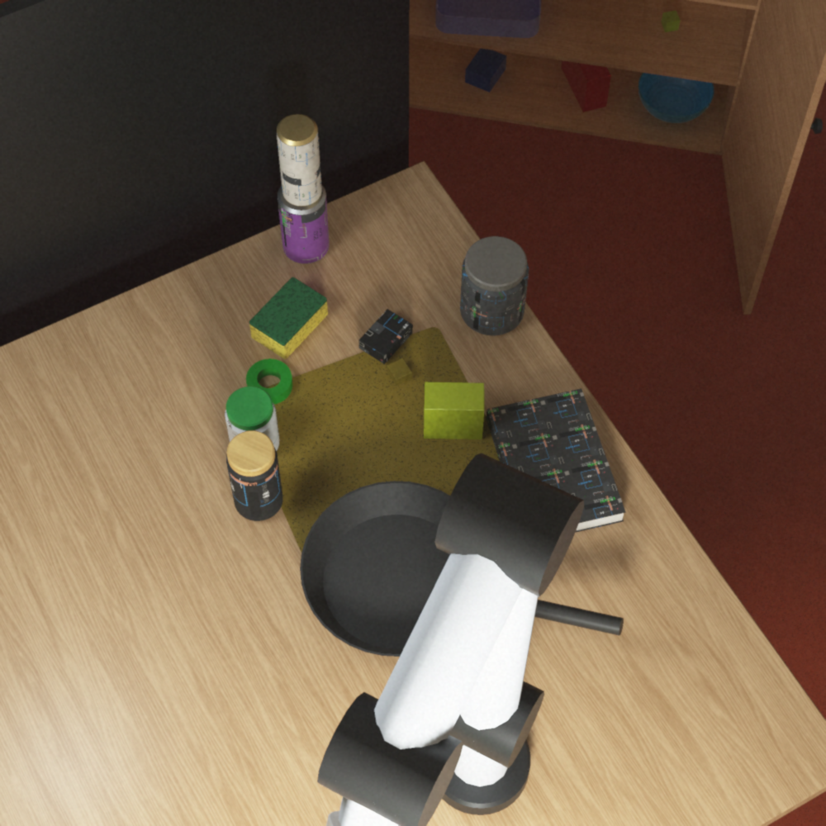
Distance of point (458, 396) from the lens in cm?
215
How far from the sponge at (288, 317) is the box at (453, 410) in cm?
28
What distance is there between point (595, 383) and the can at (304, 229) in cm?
104
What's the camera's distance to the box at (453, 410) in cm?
215
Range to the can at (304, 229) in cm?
228
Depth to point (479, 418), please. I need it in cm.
216
